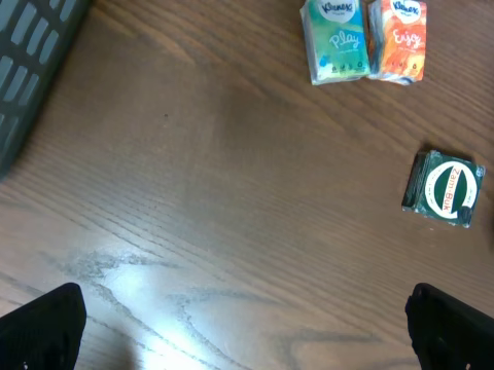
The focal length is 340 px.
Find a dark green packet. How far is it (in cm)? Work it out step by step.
Pixel: (440, 196)
Edges: (411, 178), (478, 197)
Apparent span = √((478 - 411)² + (197 - 178)²) = 70 px
True span ≈ 6.8 cm
Distance = focal length · true span / apparent span = 340 · 6.8 / 70 = 33.0 cm
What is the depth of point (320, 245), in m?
0.34
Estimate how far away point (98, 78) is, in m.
0.31
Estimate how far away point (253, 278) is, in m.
0.33
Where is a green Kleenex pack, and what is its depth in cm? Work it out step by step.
Pixel: (333, 20)
Edges: (306, 43), (364, 35)
Apparent span = √((364 - 306)² + (43 - 35)²) = 59 px
True span ≈ 5.2 cm
Distance = focal length · true span / apparent span = 340 · 5.2 / 59 = 30.0 cm
